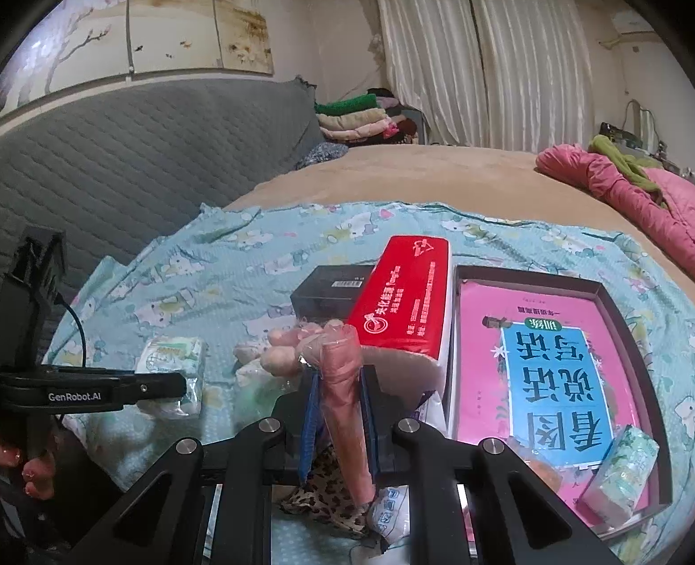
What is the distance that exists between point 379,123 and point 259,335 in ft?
5.977

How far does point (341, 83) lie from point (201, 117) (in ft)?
6.788

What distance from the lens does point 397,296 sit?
208 millimetres

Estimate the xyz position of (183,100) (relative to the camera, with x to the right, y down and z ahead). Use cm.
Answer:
(-58.3, -67.3, 69.7)

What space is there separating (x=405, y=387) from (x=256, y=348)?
0.149 m

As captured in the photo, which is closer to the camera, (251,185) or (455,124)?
(251,185)

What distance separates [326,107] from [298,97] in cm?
30.3

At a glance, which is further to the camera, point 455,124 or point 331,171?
point 455,124

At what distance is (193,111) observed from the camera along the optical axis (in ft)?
2.468

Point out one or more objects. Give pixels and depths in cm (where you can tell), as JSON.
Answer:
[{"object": "black box", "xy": [334, 289], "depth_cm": 27.1}, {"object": "dark tray", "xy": [606, 294]}, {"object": "small green pack", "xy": [623, 477]}, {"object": "red tissue box", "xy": [402, 298], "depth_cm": 20.4}, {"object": "pink quilt", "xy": [637, 196]}, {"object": "pink book", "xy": [543, 365], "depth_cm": 21.1}]

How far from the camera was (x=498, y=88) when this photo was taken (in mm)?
1874

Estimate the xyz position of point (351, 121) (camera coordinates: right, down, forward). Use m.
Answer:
(0.029, -1.134, 1.694)

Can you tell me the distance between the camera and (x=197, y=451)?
59 mm

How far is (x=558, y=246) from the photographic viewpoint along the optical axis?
40.0 centimetres

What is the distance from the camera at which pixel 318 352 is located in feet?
0.384

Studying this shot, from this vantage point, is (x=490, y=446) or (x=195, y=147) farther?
(x=195, y=147)

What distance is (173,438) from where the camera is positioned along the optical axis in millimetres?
192

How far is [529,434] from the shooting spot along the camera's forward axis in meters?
0.160
